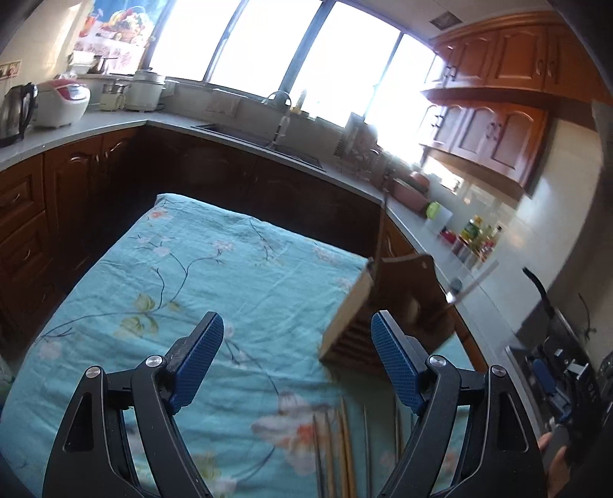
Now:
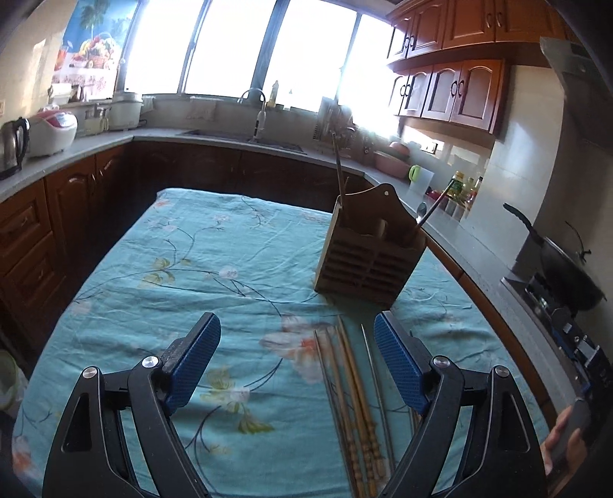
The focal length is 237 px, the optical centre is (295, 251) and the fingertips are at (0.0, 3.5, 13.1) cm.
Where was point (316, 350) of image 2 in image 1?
[312, 438]
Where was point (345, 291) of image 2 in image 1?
[353, 365]
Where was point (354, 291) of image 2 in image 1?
[363, 367]
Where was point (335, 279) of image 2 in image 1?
[345, 354]
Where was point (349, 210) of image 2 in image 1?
[380, 282]
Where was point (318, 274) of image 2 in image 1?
[328, 345]
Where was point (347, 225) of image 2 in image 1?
[375, 302]
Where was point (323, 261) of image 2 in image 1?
[338, 334]
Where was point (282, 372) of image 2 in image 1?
[273, 463]
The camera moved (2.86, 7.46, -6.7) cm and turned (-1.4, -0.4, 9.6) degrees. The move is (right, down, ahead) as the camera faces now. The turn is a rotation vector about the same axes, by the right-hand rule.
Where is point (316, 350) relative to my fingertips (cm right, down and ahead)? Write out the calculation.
Match in image 1: (312, 438)
Lens distortion: too large to triangulate
Depth ≈ 27.3 cm
Right of the camera ≈ 2.6 cm
Down from the camera ≈ 12.2 cm
From the fingertips = (right, down, depth) - fingertips = (2.6, 12.2, 27.3) - (0.0, 3.5, 13.1) = (2.6, 8.7, 14.2) cm
Between the fingers? no
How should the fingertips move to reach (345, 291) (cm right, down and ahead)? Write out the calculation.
Match in image 1: (353, 365)
Lens distortion: too large to triangulate
Depth ≈ 36.9 cm
Right of the camera ≈ 8.1 cm
Down from the camera ≈ 6.3 cm
From the fingertips = (right, down, depth) - fingertips = (8.1, 6.3, 36.9) - (0.0, 3.5, 13.1) = (8.1, 2.8, 23.8) cm
Between the fingers? no
